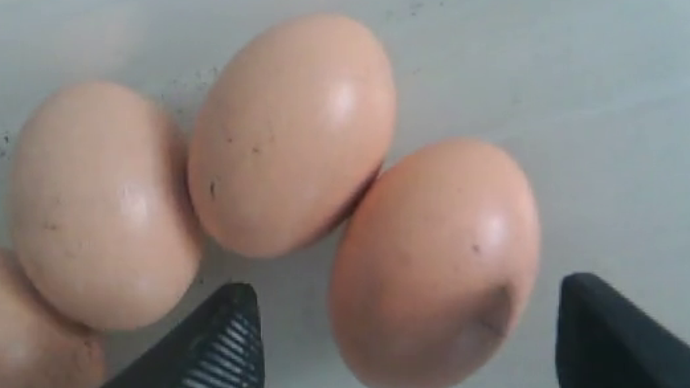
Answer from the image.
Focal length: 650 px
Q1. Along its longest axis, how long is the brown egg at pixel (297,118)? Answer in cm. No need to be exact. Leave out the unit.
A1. 6

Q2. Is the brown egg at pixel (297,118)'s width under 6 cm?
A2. yes

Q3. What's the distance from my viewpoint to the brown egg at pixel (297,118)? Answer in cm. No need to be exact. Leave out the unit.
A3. 13

